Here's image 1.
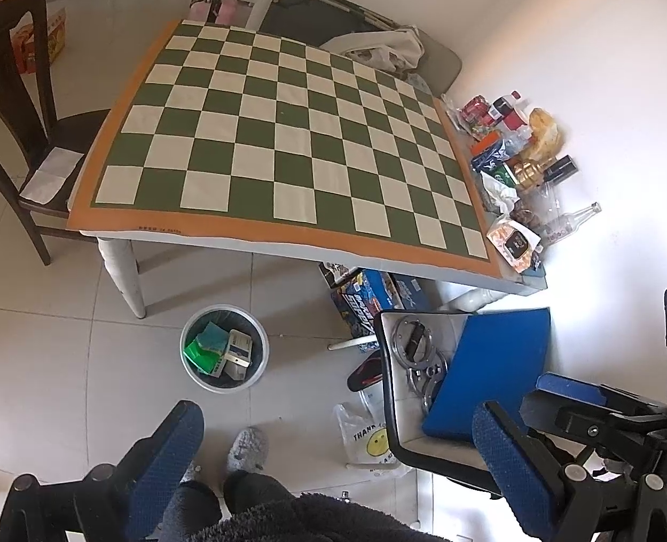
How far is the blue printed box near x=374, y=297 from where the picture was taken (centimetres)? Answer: Looks like 113.8cm.
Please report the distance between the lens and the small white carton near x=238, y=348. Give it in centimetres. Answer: The small white carton near x=238, y=348 sits about 87.7cm away.
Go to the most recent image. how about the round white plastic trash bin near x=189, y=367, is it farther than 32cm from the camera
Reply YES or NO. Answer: YES
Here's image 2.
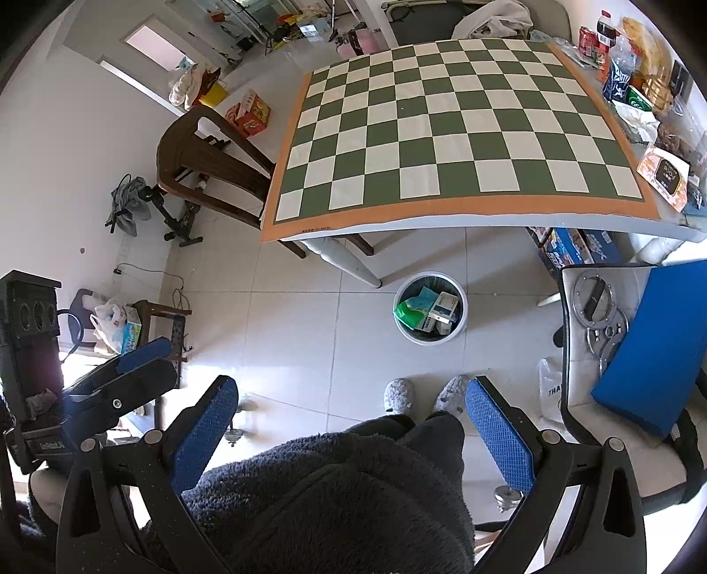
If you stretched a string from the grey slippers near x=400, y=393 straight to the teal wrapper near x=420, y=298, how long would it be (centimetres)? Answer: Just about 39.8cm.
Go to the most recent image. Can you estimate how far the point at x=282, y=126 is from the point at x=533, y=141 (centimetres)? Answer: Straight line: 207.9cm.
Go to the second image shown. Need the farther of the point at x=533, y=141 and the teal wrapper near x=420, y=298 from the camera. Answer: Looks like the teal wrapper near x=420, y=298.
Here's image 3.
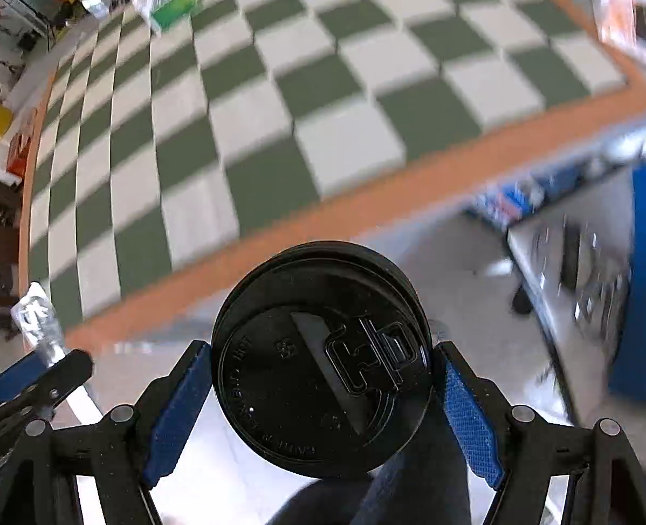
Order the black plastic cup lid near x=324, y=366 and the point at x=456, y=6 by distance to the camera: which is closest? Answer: The black plastic cup lid near x=324, y=366, it seems.
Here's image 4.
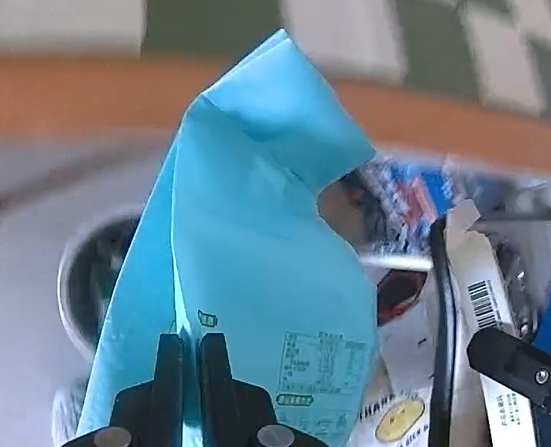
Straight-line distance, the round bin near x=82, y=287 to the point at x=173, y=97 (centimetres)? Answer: About 52.0cm, straight-line.
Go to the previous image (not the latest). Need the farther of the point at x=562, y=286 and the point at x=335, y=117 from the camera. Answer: Farther: the point at x=562, y=286
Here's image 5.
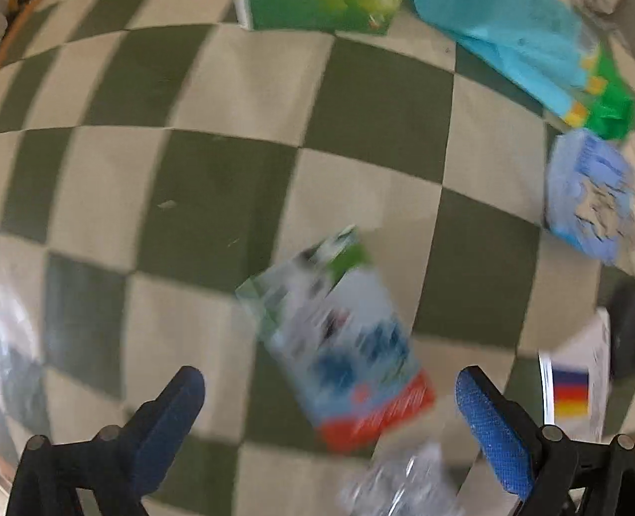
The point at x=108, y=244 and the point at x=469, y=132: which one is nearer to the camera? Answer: It looks like the point at x=108, y=244 is nearer.
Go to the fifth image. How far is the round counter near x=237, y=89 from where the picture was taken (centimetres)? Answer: The camera is 15.9cm from the round counter near x=237, y=89.
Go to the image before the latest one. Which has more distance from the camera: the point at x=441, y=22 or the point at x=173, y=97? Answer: Farther: the point at x=441, y=22
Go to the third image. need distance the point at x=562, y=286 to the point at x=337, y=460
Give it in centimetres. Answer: Roughly 52.3cm in a straight line.
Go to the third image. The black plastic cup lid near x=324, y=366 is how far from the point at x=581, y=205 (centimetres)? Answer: It's about 60.5cm.
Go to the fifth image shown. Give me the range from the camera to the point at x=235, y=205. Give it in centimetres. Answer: It's about 15.5cm away.
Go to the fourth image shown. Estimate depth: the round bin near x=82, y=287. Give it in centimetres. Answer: I'd estimate 63.7cm.
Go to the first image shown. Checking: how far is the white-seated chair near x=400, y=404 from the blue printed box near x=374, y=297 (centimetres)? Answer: About 41.6cm, straight-line.
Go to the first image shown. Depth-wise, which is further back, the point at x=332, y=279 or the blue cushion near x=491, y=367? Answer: The point at x=332, y=279 is the more distant one.
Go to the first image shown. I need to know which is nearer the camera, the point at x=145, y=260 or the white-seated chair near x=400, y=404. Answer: The white-seated chair near x=400, y=404 is in front.
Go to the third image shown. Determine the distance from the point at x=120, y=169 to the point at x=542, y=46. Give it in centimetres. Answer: Close to 49.5cm.
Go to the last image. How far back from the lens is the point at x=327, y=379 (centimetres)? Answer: About 15.3cm from the camera.
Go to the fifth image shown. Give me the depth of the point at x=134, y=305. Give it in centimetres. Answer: It's 14.5cm away.
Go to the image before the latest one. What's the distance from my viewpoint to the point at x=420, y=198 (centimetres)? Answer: The depth is 88.3cm.
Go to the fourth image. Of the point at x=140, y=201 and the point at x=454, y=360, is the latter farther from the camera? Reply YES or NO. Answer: NO
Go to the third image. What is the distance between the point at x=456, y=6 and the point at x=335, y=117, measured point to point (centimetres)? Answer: Roughly 21.2cm in a straight line.
